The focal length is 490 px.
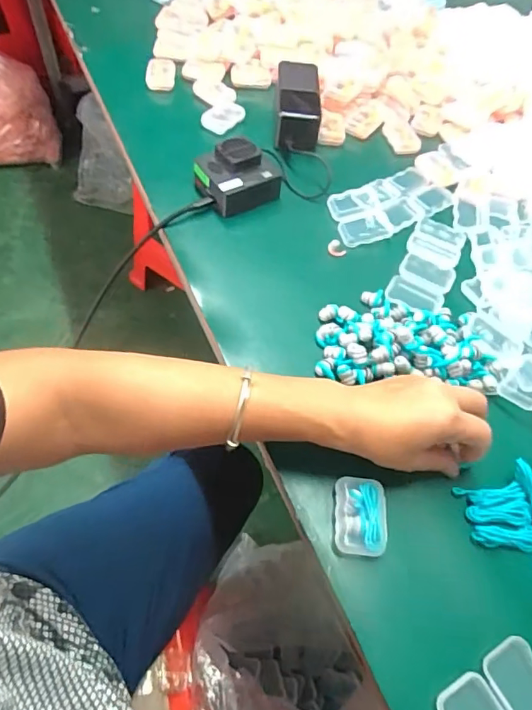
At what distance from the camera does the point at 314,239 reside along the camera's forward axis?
539 mm

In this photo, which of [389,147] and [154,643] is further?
[389,147]

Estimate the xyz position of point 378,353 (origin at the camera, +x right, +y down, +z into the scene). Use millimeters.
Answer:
(99, -1, 432)

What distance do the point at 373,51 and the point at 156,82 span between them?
1.074 feet

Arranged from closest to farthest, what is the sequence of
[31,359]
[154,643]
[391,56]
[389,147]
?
[31,359] < [154,643] < [389,147] < [391,56]

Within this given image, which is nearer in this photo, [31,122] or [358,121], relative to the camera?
[358,121]

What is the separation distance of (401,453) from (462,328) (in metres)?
0.177

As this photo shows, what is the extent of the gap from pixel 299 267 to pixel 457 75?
0.416 m

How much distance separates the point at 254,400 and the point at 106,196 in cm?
150.8

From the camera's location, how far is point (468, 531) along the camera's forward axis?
37.9 centimetres

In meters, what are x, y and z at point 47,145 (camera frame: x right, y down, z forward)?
(-0.770, -0.739, 1.737)

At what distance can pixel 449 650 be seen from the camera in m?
0.337

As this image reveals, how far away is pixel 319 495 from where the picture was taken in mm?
379

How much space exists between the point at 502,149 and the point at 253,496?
1.780 ft

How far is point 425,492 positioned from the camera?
39.5 cm

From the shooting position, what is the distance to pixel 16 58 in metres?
1.831

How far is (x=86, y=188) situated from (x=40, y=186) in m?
0.167

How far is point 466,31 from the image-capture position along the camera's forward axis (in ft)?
2.447

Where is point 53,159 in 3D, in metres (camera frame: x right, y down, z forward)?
(-0.754, -0.691, 1.745)

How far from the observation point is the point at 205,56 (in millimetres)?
711

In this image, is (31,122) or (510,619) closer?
(510,619)

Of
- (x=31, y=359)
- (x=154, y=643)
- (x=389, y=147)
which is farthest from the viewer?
(x=389, y=147)

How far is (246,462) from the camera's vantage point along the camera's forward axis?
658 mm
